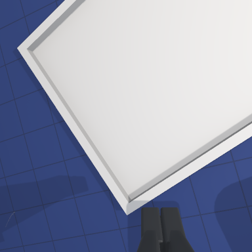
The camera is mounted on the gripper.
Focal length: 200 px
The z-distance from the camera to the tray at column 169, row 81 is 166 millimetres.
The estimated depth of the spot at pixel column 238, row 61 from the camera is 149 millimetres.
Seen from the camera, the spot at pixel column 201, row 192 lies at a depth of 164 millimetres.
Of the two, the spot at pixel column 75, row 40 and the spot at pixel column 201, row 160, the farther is the spot at pixel column 75, row 40.
